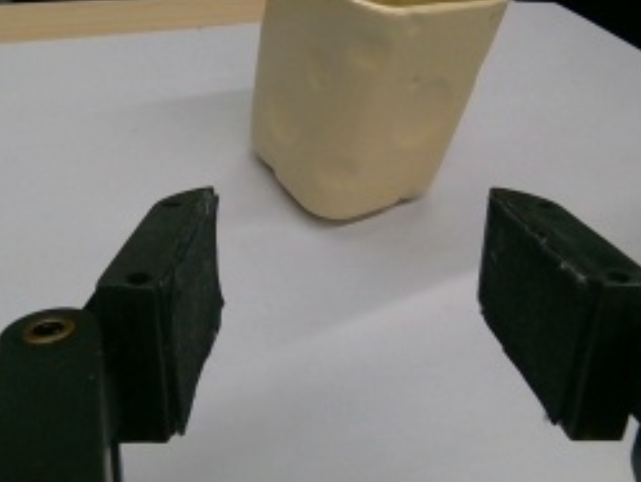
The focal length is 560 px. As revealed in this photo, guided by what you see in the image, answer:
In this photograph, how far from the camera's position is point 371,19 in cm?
19.8

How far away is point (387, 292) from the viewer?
0.25 meters

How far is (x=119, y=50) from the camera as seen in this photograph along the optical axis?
360mm

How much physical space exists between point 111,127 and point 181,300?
0.809 ft

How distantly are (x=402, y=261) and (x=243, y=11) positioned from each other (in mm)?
316

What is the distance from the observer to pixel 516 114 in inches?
15.38

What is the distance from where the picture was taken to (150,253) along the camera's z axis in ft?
0.27

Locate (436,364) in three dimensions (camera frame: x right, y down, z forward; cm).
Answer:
(4.7, 5.0, 22.8)

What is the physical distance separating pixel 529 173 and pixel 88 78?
0.27 m

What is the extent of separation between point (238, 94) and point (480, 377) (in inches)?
8.72

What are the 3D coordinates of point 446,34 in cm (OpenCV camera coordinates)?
(4.9, -8.0, 21.6)

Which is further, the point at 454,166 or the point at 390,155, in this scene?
the point at 454,166

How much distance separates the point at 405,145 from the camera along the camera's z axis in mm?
251

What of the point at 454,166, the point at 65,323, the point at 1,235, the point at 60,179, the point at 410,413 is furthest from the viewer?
the point at 454,166

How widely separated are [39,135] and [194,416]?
17.8 cm

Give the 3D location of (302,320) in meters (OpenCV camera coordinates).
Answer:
(-0.008, 0.033, 0.232)

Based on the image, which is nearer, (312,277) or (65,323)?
(65,323)

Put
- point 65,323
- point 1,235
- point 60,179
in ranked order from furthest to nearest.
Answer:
point 60,179
point 1,235
point 65,323

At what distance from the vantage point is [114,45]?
0.36 m

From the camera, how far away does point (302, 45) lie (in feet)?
0.75

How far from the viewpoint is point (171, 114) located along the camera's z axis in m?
0.32

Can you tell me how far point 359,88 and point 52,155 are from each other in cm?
16.1

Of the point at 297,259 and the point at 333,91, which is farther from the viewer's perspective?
the point at 297,259
